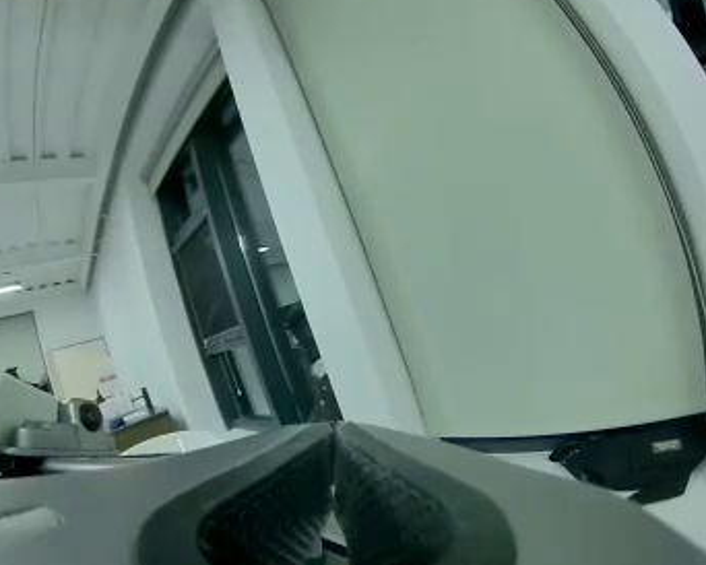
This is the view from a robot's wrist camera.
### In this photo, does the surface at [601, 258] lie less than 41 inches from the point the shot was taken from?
Yes.

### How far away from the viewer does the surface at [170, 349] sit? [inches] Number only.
70.3

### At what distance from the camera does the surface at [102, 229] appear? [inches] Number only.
98.2

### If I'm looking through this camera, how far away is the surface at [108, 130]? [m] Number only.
1.574

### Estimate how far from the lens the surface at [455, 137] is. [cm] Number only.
66.2

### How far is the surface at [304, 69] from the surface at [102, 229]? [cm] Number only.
280.0

